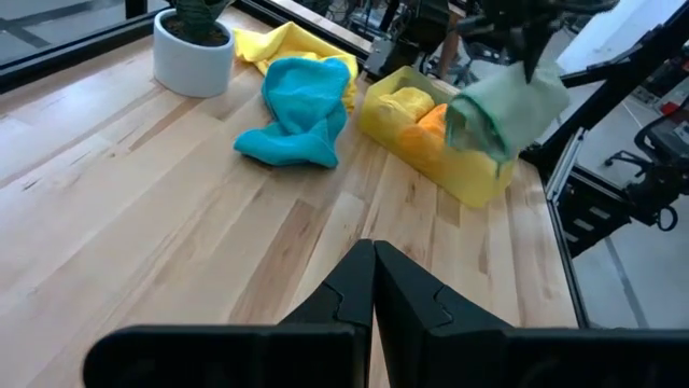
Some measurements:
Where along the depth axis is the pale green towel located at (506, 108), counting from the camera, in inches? 17.7in
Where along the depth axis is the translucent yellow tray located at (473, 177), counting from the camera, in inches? 20.5in
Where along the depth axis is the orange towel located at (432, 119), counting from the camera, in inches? 22.4in
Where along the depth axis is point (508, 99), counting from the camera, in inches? 17.7in
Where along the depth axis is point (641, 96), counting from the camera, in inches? 179.0in
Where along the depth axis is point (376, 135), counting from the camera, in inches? 22.4in
